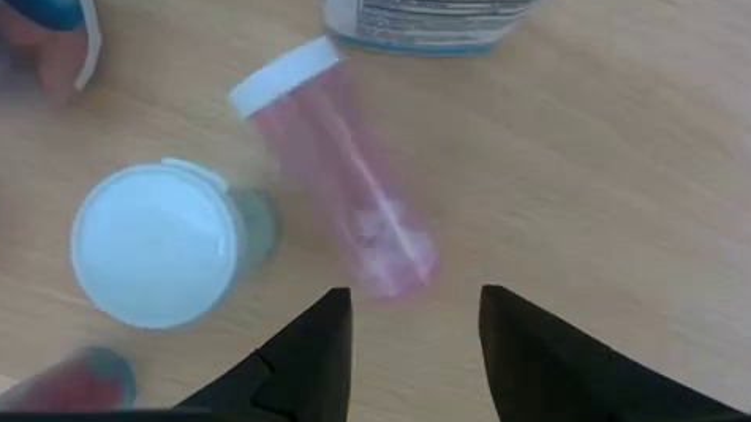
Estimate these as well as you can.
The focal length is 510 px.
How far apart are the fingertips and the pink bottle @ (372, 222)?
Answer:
About 3.7 centimetres straight-line.
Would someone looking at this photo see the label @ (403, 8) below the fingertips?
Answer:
No.
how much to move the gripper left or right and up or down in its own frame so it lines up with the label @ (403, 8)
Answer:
Move 0.3 centimetres left and 6.1 centimetres up.
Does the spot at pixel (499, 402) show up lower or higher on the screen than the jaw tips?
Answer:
The spot at pixel (499, 402) is lower in the photo.
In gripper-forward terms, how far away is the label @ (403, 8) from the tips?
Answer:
Looks like 1.6 centimetres.
